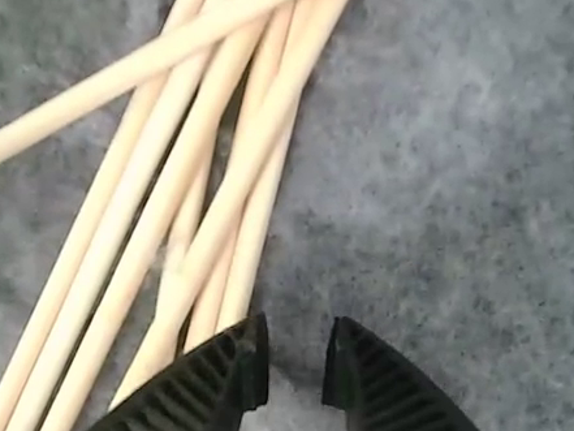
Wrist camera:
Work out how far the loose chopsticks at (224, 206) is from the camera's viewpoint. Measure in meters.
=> 0.125 meters
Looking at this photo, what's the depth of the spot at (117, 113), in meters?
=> 0.131 meters
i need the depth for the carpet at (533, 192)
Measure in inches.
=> 4.8 inches
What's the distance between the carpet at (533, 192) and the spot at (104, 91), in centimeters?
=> 9.4 centimeters
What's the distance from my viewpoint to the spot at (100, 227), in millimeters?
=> 127 millimeters
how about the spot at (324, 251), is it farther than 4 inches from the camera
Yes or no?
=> yes
